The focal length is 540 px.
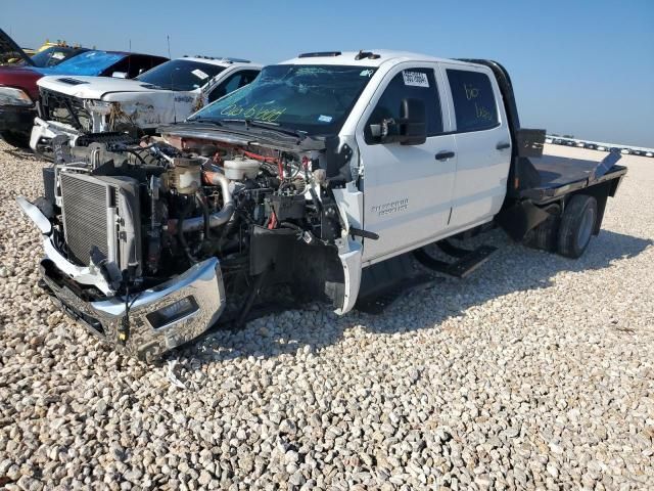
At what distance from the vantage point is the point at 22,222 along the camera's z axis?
18.6 feet

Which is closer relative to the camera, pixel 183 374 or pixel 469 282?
pixel 183 374

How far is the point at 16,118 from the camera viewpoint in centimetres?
830

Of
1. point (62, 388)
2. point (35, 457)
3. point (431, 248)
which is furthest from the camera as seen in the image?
point (431, 248)

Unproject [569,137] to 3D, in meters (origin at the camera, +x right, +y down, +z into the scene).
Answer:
(15.42, -6.85, 34.19)

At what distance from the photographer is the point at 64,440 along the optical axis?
2.72 m

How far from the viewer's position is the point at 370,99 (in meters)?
4.06

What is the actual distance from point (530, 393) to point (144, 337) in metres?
2.55

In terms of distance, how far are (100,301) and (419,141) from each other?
2.51m

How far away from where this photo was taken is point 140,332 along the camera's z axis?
3127 millimetres

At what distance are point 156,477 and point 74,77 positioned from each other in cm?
745

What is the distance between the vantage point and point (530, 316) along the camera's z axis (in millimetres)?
4961

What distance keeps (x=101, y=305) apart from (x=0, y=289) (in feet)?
5.33

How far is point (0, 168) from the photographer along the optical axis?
809cm

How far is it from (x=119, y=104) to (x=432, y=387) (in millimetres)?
5766

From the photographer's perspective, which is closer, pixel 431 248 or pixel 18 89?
pixel 431 248

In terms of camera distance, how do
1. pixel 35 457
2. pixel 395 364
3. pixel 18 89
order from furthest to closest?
pixel 18 89 > pixel 395 364 > pixel 35 457

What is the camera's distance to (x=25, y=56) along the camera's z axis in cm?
984

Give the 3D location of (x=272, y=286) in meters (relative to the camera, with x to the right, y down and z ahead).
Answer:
(-0.44, 0.34, 4.38)

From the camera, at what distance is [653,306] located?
552 cm

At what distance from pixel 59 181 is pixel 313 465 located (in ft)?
8.30

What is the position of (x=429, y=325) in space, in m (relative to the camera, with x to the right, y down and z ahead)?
(0.86, 0.67, 4.51)
